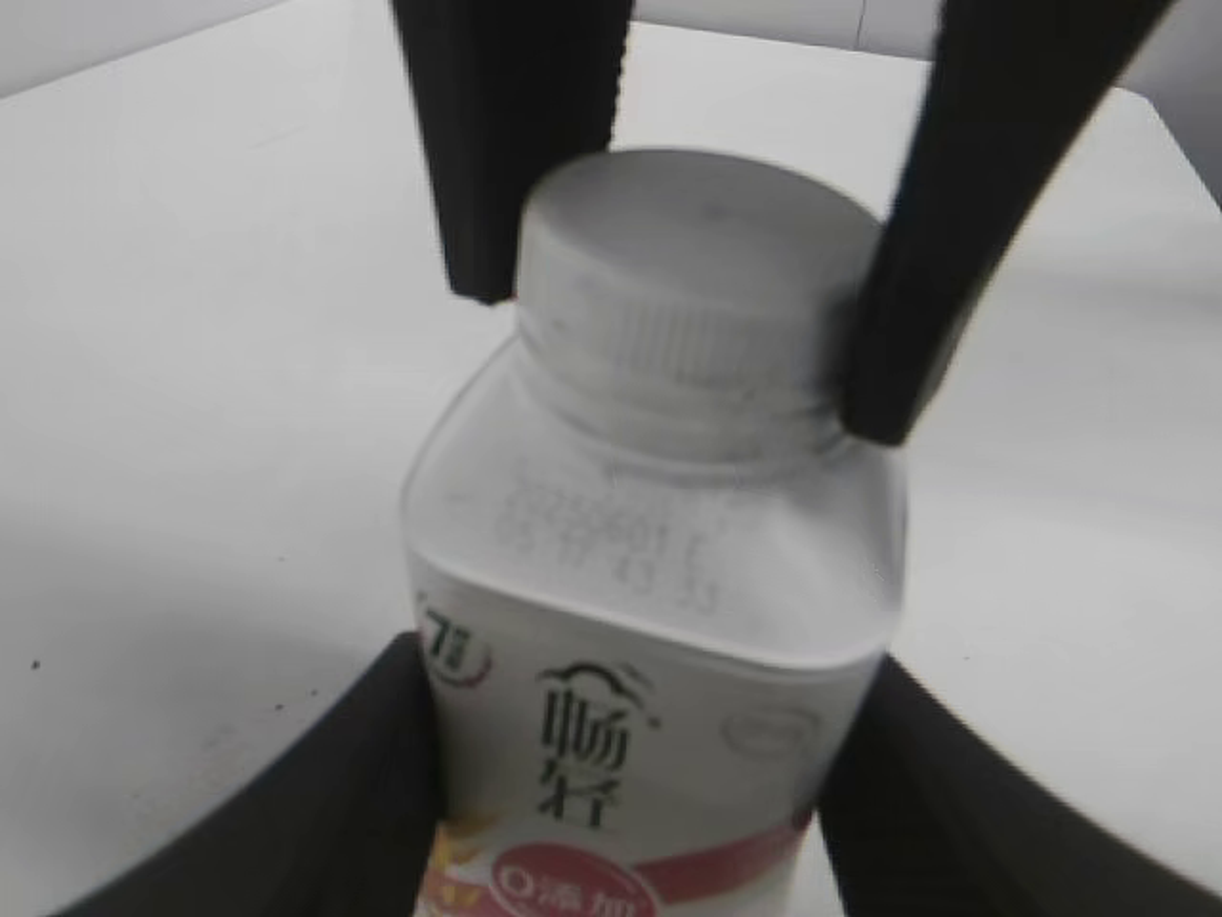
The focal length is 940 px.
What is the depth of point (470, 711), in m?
0.094
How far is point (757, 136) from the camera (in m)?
0.499
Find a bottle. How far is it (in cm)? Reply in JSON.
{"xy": [600, 753], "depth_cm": 9.1}
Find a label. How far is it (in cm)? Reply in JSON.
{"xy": [634, 774], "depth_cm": 9.2}
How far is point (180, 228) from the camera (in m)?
0.361
